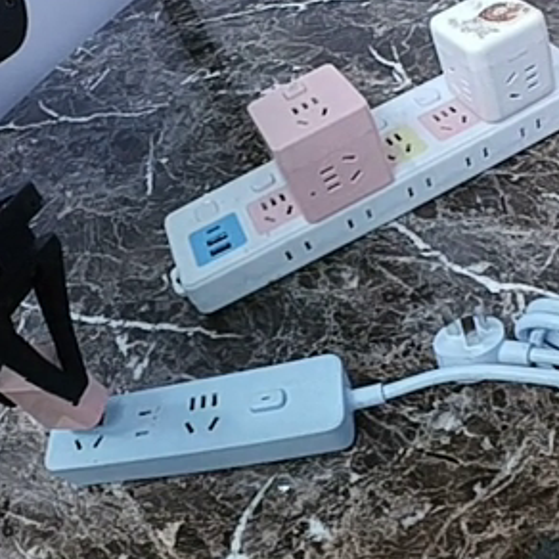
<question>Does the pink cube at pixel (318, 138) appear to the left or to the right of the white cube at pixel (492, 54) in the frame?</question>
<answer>left</answer>
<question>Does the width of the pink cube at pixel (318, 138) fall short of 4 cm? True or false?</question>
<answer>false</answer>
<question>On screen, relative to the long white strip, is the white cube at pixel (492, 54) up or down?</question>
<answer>up</answer>
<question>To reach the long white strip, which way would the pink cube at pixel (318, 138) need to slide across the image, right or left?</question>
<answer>right</answer>
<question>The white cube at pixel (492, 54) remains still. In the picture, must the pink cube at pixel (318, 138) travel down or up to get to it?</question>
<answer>up</answer>
